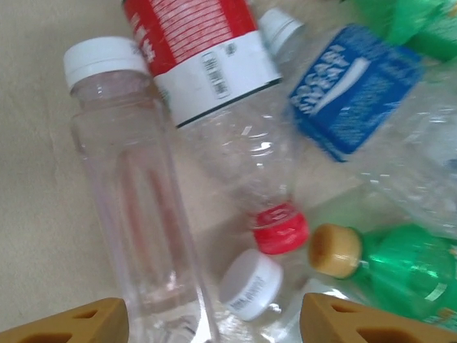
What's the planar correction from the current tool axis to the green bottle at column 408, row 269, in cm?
11.1 cm to the right, then 4.4 cm down
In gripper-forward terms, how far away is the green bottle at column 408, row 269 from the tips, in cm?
around 7.1 cm
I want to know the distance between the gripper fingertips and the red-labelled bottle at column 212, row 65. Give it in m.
around 0.103 m
